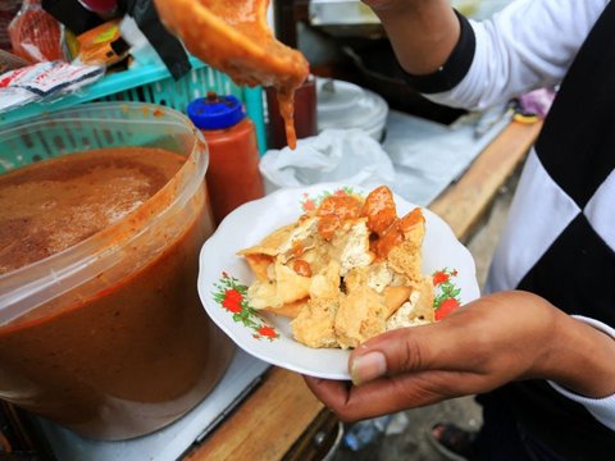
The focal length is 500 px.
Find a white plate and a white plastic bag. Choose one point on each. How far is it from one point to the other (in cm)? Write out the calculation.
White plate: at (278, 329), depth ≈ 38.3 cm
White plastic bag: at (328, 161), depth ≈ 61.8 cm
Gap across the image ≈ 16.9 cm
Depth gap = 61.8 - 38.3 = 23.5 cm
Straight-line distance = √(gap across the image² + depth gap²) = √(16.9² + 23.5²) = 28.9 cm
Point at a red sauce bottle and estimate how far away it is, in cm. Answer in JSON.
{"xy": [228, 153], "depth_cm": 47.6}
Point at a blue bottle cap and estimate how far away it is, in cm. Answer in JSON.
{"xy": [215, 112], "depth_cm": 47.1}
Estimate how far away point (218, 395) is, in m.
0.442
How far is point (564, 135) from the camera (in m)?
0.469
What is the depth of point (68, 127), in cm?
44.3
